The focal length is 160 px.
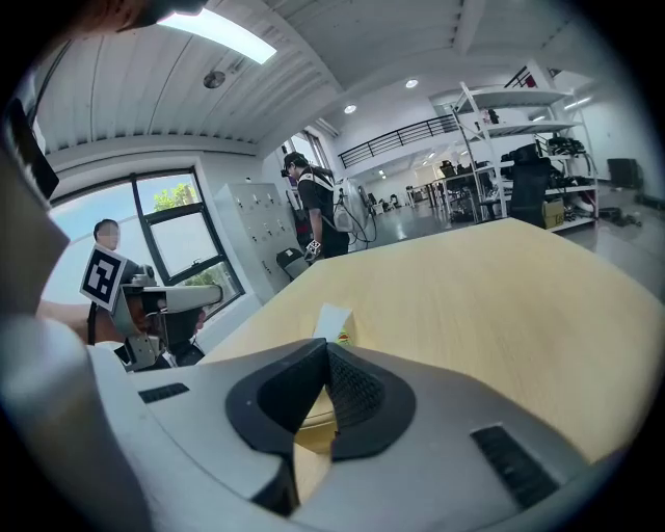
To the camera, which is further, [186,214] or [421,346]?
[186,214]

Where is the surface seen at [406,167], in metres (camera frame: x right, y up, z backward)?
(2.315, 2.901, -3.971)

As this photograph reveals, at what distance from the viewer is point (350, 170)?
14.106 feet

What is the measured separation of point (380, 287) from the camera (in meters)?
0.409

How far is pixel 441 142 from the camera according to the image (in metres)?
3.343

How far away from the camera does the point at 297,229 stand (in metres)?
2.918

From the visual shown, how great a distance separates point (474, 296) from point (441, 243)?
0.328 meters

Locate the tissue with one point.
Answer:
[330, 319]

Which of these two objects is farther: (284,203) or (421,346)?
(284,203)

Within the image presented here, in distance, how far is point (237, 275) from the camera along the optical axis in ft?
7.151

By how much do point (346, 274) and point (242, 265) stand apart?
1.908 metres

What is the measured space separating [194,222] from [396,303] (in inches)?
101.43

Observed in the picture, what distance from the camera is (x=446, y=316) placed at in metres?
0.232

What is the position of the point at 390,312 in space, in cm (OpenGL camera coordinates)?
(12.6, -9.8, -30.6)

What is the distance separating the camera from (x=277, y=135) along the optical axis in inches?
85.07

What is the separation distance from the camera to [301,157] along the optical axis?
1.152m

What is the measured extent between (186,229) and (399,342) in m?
2.563

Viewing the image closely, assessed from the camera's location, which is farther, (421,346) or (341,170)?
(341,170)
